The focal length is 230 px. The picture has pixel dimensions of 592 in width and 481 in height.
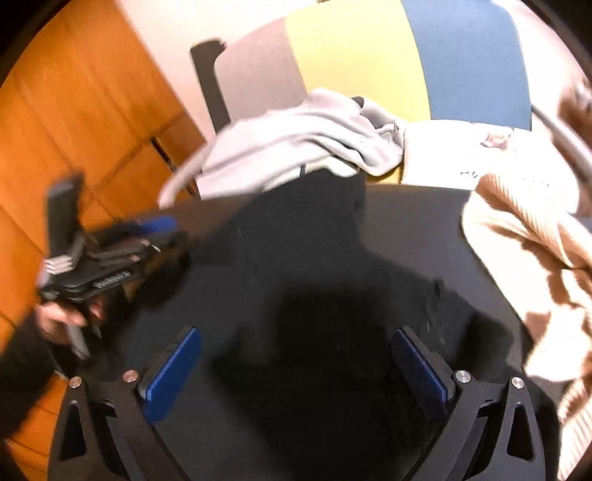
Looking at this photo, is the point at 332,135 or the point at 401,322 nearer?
the point at 401,322

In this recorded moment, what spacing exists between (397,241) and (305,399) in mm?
150

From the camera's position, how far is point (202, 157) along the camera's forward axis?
72.4cm

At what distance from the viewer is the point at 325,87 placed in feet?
1.827

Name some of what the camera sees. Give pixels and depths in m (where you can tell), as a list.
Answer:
- beige ribbed knit [536,259]
- black garment [296,259]: 0.204 m

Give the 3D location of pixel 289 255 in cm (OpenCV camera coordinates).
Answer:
(-0.5, -0.4, 21.0)

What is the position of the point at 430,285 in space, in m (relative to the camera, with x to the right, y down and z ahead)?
(0.098, 0.019, 0.145)

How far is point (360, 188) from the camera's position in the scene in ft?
0.794

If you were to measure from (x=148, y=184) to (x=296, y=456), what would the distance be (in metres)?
1.278

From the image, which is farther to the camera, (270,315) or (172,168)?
(172,168)

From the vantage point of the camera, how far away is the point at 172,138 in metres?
1.053

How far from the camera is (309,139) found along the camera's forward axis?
0.492m

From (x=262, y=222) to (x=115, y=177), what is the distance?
3.503ft

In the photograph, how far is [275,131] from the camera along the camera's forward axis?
0.546 metres

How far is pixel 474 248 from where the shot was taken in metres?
0.149

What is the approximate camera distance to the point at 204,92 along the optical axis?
0.787 meters

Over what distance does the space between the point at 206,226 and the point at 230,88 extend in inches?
28.92

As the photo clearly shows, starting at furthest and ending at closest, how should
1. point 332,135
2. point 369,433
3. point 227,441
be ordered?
point 332,135, point 227,441, point 369,433
